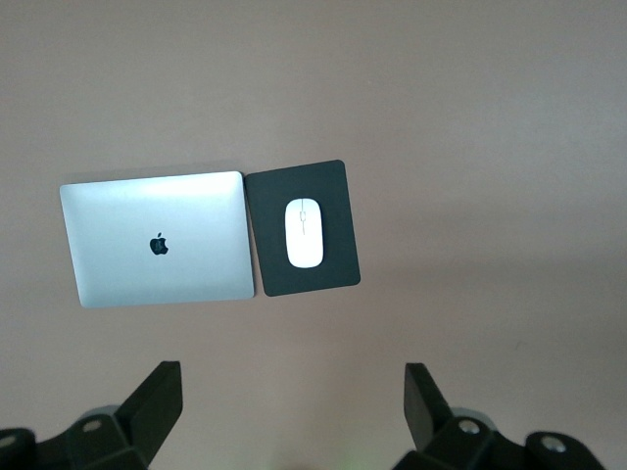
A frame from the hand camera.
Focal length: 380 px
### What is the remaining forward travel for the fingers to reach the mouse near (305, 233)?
Around 449 millimeters to go.

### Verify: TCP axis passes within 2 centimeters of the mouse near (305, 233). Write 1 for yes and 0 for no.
0

